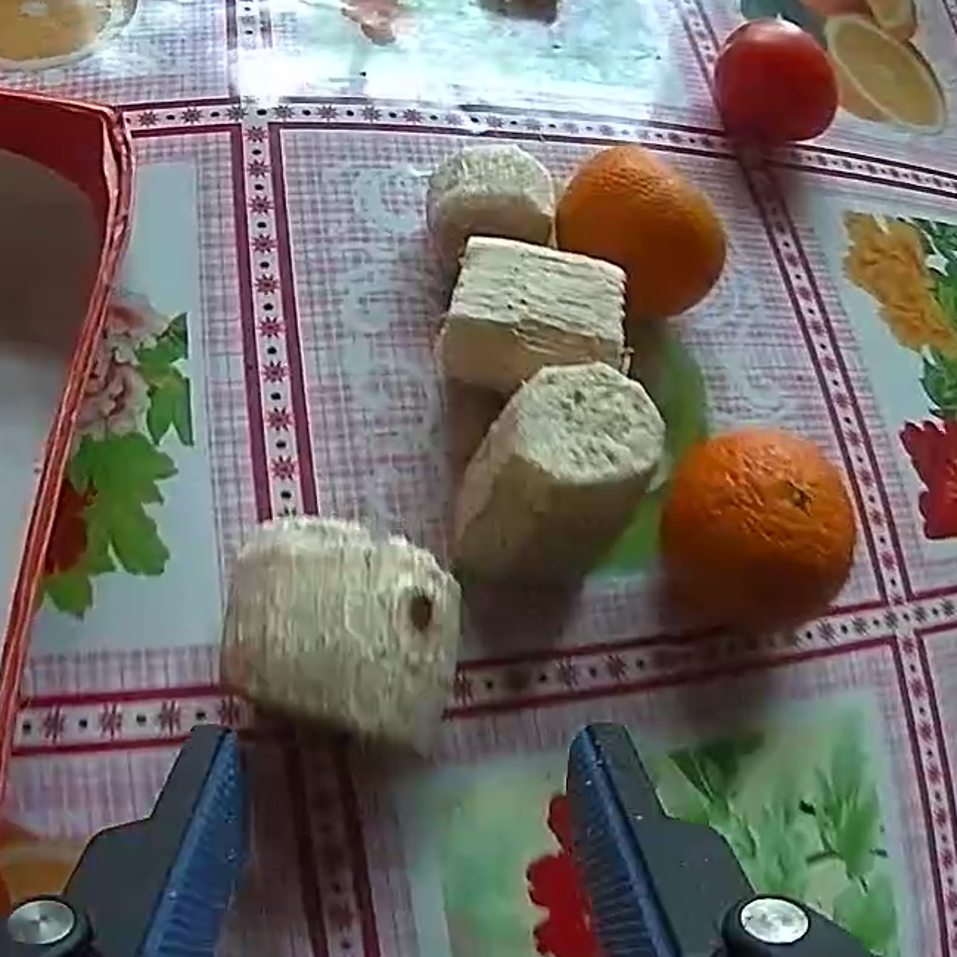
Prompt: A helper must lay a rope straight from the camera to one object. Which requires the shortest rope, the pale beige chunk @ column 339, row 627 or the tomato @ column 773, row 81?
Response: The pale beige chunk.

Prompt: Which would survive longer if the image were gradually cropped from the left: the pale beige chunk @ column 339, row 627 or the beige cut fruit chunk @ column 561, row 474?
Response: The beige cut fruit chunk.

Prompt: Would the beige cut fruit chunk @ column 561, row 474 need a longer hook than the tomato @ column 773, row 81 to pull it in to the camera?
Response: No.

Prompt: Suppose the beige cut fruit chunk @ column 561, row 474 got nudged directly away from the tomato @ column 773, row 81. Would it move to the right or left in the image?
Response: Left.

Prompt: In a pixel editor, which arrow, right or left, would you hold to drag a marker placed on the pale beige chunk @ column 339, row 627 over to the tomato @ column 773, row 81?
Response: Right.

